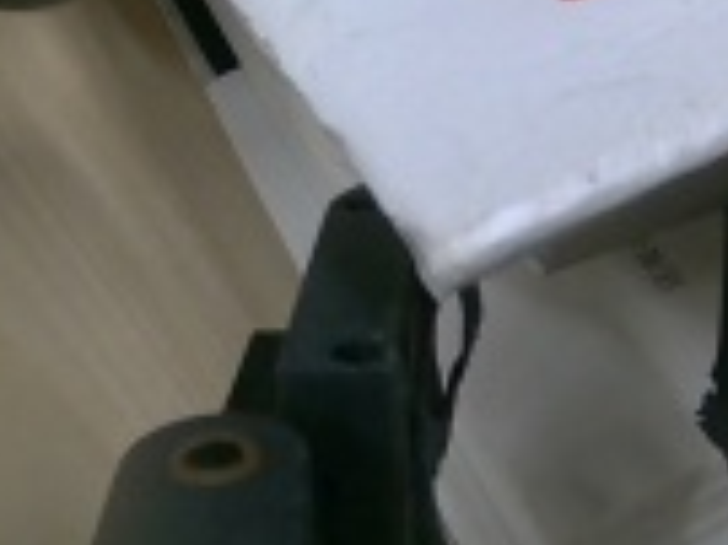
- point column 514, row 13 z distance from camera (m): 0.085
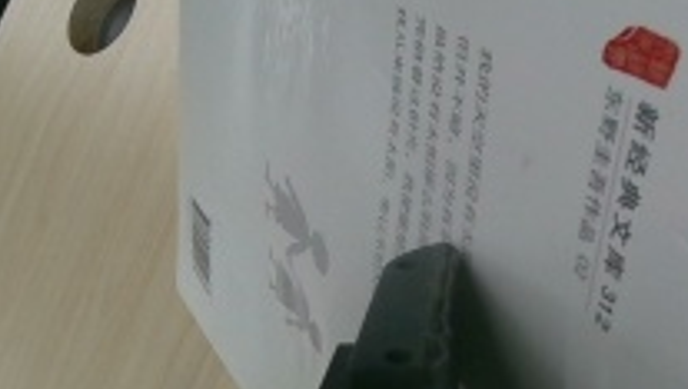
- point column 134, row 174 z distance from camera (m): 0.357
